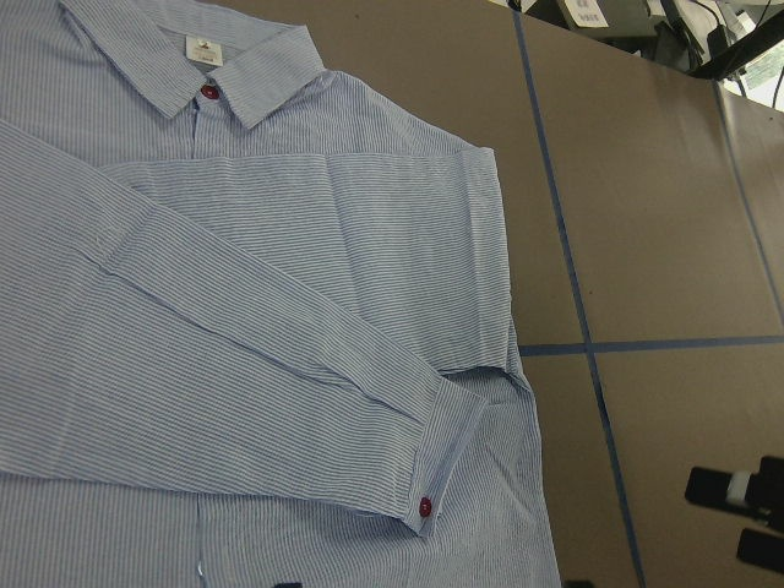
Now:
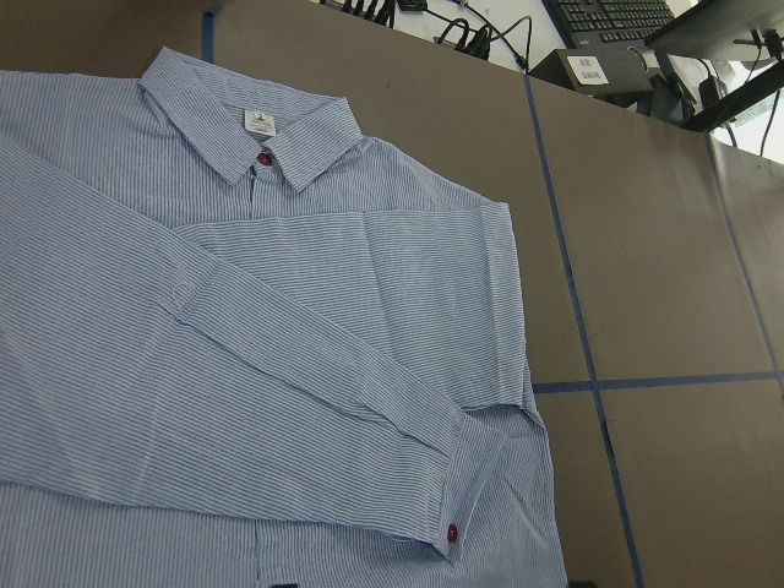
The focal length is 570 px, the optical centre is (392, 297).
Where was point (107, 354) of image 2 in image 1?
[16, 307]
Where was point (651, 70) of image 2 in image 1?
[655, 17]
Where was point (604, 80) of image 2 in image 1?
[603, 23]
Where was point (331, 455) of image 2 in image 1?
[285, 422]
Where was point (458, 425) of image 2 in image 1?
[434, 389]
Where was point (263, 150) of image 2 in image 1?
[208, 81]
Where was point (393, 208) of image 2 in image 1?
[361, 151]
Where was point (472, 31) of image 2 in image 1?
out of view
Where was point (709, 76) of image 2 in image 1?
[718, 25]
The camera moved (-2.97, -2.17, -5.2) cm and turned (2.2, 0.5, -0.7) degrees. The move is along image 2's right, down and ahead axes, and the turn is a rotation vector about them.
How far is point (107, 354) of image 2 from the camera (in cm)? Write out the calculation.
Same point in image 1: (16, 307)
Lens distortion: small
Without the rotation = (16, 307) rotated by (-2.2, -0.5, 0.7) degrees = (8, 324)
Disparity in x = 8 - 107 = -99 px
Pixels from centre = 8 - 392 = -384 px
Depth = (focal length * move right - pixels from centre * move ahead) / disparity = (570 * (-2.97) - (-384) * (-5.2)) / (-99) = (-1692.9 - 1996.8) / (-99) = -3689.7 / (-99) = 37.3 cm
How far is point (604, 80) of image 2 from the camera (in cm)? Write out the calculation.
Same point in image 1: (603, 23)
Lens distortion: small
Without the rotation = (603, 23) rotated by (-2.2, -0.5, 0.7) degrees = (597, 53)
Disparity in y = 53 - 80 = -27 px
Pixels from centre = 53 - 297 = -244 px
Depth = (focal length * move down - pixels from centre * move ahead) / disparity = (570 * (-2.17) - (-244) * (-5.2)) / (-27) = (-1236.9 - 1268.8) / (-27) = -2505.7 / (-27) = 92.8 cm
